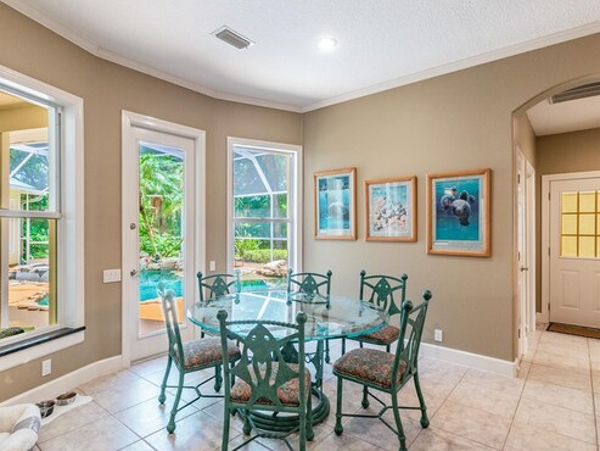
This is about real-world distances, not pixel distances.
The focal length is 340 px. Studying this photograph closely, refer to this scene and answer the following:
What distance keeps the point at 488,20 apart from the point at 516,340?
110 inches

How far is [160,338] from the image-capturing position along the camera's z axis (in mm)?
3552

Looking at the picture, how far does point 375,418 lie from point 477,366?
148 centimetres

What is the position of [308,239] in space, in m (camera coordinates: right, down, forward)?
(0.11, 0.19, 4.60)

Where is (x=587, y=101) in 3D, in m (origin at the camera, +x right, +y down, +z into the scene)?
(3.17, -1.37, 3.83)

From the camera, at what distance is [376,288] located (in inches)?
129

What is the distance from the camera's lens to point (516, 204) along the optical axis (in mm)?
3192

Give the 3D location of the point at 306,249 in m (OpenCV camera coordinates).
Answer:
(0.08, 0.33, 4.62)

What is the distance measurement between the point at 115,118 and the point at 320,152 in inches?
95.3

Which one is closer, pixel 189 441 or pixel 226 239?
pixel 189 441

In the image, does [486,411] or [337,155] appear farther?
[337,155]

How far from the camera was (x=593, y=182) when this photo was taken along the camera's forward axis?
186 inches

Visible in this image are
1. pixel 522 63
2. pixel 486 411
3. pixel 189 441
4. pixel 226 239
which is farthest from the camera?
pixel 226 239

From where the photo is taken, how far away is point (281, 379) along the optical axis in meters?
1.79

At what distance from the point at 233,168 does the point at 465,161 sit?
2567mm

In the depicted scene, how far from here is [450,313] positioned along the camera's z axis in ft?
11.3

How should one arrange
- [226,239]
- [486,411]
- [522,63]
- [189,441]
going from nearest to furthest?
[189,441], [486,411], [522,63], [226,239]

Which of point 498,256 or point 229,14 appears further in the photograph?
point 498,256

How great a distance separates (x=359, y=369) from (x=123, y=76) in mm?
3305

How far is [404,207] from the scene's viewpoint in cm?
375

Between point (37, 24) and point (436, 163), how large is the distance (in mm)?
3653

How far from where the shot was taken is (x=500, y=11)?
8.47 feet

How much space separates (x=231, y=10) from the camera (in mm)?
2504
